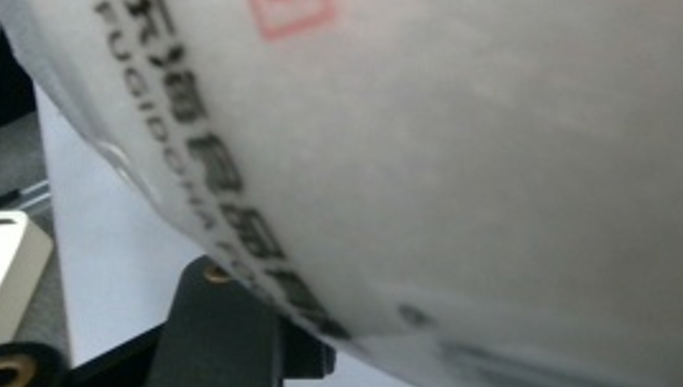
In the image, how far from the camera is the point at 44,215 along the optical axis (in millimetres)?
1204

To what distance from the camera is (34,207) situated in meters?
1.219

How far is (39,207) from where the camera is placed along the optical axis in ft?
3.997

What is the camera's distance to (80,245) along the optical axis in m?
0.226

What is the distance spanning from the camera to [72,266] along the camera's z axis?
0.221m

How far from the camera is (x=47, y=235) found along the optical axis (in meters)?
1.166

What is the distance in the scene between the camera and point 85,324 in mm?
204
